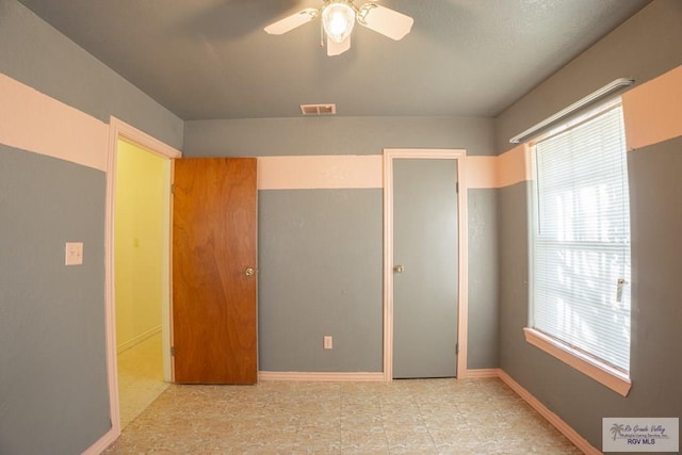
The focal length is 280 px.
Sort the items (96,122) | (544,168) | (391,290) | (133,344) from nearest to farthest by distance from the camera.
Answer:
(96,122)
(544,168)
(391,290)
(133,344)

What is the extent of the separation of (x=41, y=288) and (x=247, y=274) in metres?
1.22

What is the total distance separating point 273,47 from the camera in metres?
1.58

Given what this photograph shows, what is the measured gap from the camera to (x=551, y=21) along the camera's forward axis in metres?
1.40

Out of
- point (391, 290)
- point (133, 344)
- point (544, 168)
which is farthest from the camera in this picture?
point (133, 344)

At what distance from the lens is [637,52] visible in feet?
4.45

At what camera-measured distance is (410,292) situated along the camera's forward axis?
2.48 m

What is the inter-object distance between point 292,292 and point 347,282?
19.6 inches

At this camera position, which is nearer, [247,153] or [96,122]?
[96,122]

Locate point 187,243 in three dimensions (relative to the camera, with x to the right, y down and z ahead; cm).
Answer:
(-130, 13, 239)

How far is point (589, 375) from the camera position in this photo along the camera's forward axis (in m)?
1.62

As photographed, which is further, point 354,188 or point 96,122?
point 354,188

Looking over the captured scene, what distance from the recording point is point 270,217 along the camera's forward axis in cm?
253

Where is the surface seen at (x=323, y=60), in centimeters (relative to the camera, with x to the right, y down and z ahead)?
(-11, -100, 170)

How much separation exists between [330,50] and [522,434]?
2480mm

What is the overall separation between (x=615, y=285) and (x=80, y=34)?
311 cm

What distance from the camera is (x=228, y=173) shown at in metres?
2.40

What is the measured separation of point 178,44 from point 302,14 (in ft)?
2.86

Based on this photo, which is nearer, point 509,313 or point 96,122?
point 96,122

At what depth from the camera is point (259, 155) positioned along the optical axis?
2.55 m

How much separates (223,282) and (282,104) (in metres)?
1.54

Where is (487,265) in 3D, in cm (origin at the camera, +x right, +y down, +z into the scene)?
(130, 34, 251)

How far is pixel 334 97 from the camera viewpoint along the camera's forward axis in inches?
85.0
